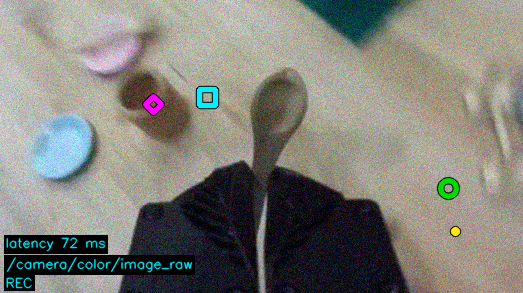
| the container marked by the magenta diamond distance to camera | 41.7 cm. |
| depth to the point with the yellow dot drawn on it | 36.8 cm. |
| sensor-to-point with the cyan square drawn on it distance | 46.8 cm. |
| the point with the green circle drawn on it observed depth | 38.0 cm. |
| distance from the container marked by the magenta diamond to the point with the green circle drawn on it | 28.8 cm. |
